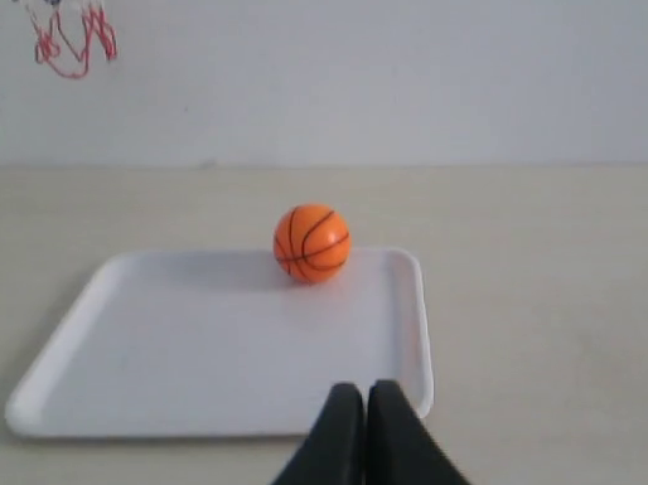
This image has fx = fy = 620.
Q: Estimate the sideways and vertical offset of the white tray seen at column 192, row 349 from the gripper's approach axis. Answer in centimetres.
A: left: 11.7, down: 13.5
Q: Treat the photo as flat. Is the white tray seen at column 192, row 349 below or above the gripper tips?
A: above
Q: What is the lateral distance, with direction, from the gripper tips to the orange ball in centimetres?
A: left: 3.6
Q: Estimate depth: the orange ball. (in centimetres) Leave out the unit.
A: 45.5
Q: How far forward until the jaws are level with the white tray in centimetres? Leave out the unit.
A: 28.2
